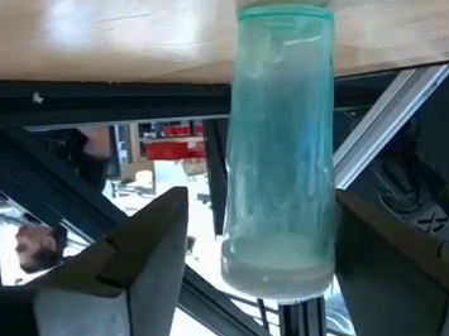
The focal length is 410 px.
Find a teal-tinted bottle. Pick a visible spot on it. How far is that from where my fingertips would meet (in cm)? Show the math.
Where the fingertips would meet: at (254, 201), depth ≈ 11.0 cm
Teal-tinted bottle: at (282, 145), depth ≈ 8.3 cm
Forward = object depth - fingertip depth = 8.3 - 11.0 = -2.7 cm
Right of the fingertips ≈ 0.3 cm
Down from the fingertips ≈ -1.6 cm
Distance = √(forward² + right² + down²) = √((-2.7)² + 0.3² + (-1.6)²) = 3.2 cm
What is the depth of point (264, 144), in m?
0.084
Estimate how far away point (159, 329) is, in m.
0.077
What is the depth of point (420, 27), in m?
0.116
